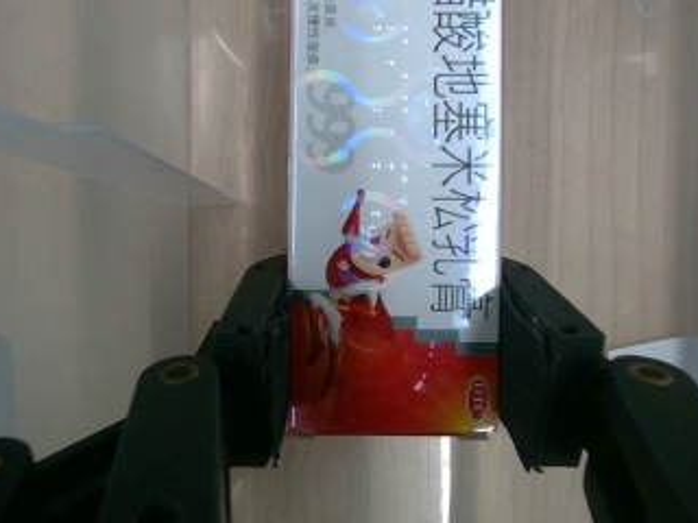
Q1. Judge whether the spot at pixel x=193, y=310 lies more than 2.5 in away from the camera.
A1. Yes

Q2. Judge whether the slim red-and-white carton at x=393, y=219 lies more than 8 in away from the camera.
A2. No

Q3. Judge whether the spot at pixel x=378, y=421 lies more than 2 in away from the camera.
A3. Yes

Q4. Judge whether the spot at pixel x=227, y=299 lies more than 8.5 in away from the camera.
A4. No

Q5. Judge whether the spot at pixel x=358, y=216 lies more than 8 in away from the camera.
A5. No

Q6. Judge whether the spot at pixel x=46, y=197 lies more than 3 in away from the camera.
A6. Yes

